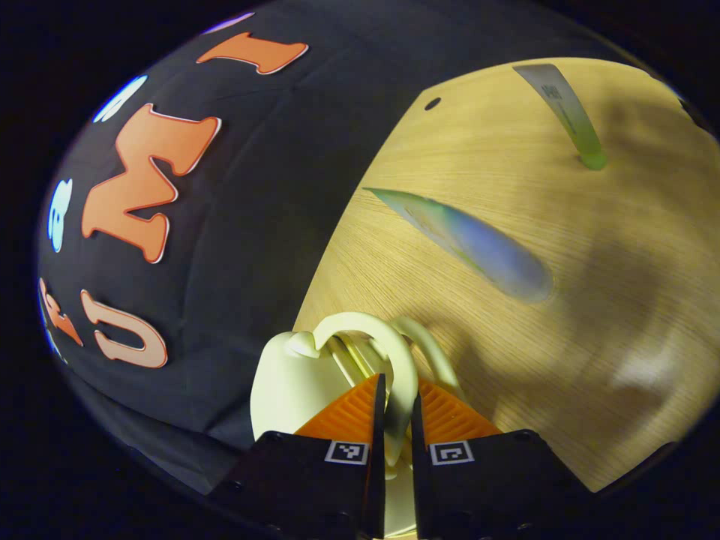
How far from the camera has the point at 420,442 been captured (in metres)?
0.068

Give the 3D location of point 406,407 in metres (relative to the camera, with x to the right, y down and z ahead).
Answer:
(0.021, 0.082, 0.105)

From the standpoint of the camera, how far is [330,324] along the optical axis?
0.603ft

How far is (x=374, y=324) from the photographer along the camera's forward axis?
0.500 feet

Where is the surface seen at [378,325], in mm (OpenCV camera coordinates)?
(11, 40, 150)

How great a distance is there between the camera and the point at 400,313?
29.4 cm

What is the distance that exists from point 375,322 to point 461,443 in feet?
0.338

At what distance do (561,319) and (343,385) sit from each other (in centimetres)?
17.4

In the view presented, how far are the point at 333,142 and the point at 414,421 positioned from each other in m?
0.674

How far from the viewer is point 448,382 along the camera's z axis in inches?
5.07

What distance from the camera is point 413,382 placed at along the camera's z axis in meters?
0.115

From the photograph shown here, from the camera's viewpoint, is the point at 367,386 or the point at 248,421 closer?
the point at 367,386

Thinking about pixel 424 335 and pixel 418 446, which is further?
pixel 424 335

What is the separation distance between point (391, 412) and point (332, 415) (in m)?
0.034

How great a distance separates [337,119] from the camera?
1.743 feet

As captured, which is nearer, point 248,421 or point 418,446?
point 418,446

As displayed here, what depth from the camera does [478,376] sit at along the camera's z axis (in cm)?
16.7

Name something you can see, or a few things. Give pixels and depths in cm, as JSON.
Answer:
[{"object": "suitcase", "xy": [292, 375], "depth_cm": 17.1}]
